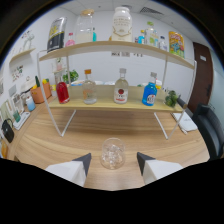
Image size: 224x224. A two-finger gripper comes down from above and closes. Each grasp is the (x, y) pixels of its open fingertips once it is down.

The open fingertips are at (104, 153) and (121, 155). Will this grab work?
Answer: No

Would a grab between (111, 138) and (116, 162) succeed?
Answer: No

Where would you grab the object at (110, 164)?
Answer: [[98, 152], [127, 154]]

